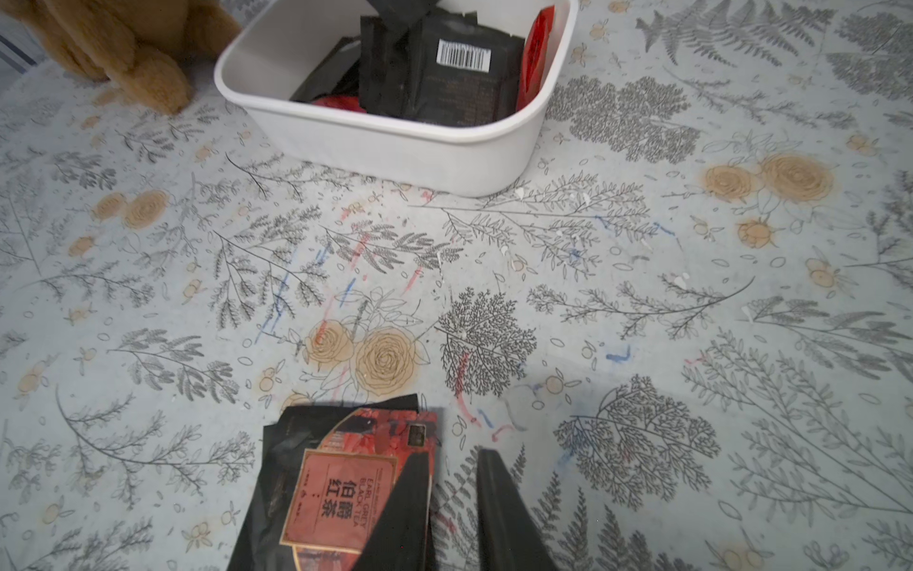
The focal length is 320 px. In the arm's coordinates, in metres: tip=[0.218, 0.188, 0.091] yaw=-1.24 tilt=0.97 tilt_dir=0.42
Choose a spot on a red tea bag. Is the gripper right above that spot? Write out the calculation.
Red tea bag: pixel (537, 40)
Spot straight below the gripper: (474, 470)
Gap right in the picture ~ 0.054 m
Gap up in the picture ~ 0.241 m
Picture right, in the arm's axes = (cos(yaw), sin(yaw)) = (cos(-1.24), sin(-1.24)) = (0.325, -0.946)
Picture up, in the arm's axes = (-sin(yaw), cos(yaw)) = (0.946, 0.325)
Move = gap right * picture right + gap up * picture up = 0.054 * (0.325, -0.946) + 0.241 * (0.946, 0.325) = (0.246, 0.027) m
Goal = tip + move = (0.218, 0.188) + (0.246, 0.027) = (0.464, 0.215) m
Distance to move = sqrt(0.246**2 + 0.027**2) = 0.247 m
Lined up (within 0.02 m)? 0.247 >= 0.02, so no
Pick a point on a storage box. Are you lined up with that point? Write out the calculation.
Storage box: pixel (467, 161)
Spot straight below the gripper: (474, 470)
Gap right in the picture ~ 0.003 m
Gap up in the picture ~ 0.153 m
Picture right, in the arm's axes = (cos(yaw), sin(yaw)) = (cos(-1.24), sin(-1.24)) = (0.325, -0.946)
Picture up, in the arm's axes = (-sin(yaw), cos(yaw)) = (0.946, 0.325)
Move = gap right * picture right + gap up * picture up = 0.003 * (0.325, -0.946) + 0.153 * (0.946, 0.325) = (0.146, 0.047) m
Goal = tip + move = (0.218, 0.188) + (0.146, 0.047) = (0.364, 0.235) m
Distance to move = sqrt(0.146**2 + 0.047**2) = 0.153 m
Lined up (within 0.02 m)? 0.153 >= 0.02, so no
